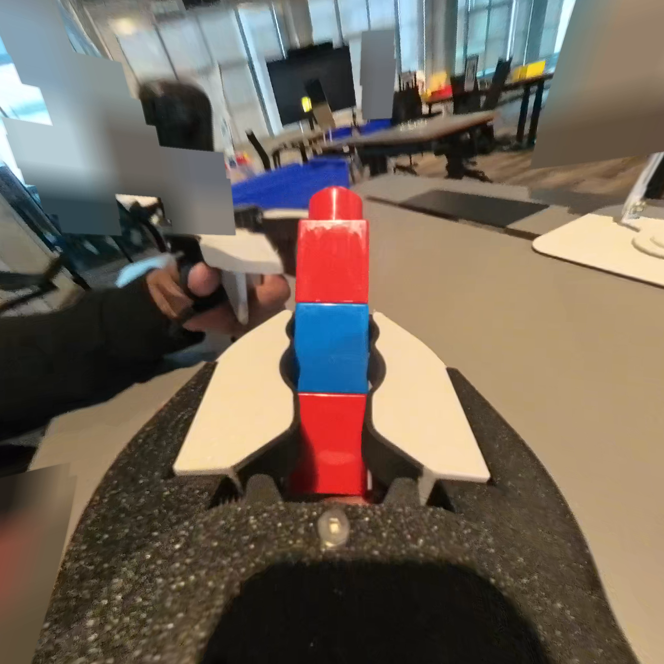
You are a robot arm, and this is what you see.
Depth of the surface at [441, 123] from the viewer?
roughly 224.8 cm
What distance separates the surface at [484, 422] from the camera?
roughly 7.2 cm
What's the z-distance of the surface at [617, 525] from the camera?
roughly 13.3 cm
Estimate the camera's range to the surface at [657, 535].
roughly 12.8 cm
